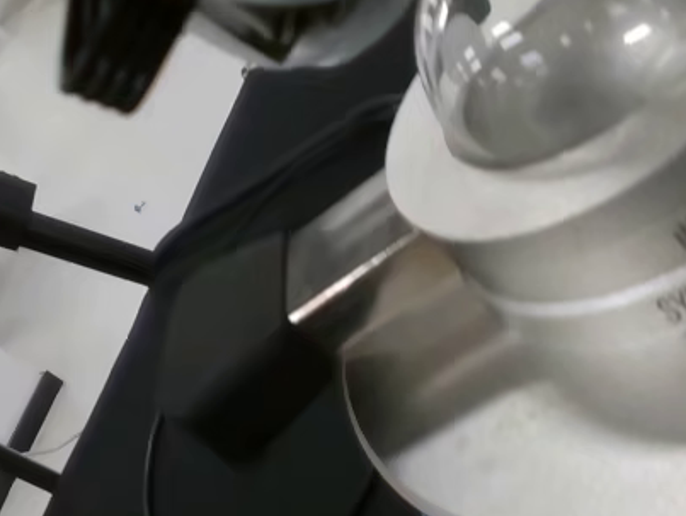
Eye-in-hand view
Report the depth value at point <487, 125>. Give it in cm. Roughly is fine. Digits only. 16
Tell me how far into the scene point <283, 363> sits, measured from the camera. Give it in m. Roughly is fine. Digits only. 0.18
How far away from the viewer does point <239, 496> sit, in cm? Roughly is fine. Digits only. 36
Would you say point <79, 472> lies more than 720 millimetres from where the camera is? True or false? False.
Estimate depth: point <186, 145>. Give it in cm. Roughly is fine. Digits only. 264
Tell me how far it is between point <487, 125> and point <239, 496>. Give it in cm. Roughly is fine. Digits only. 24
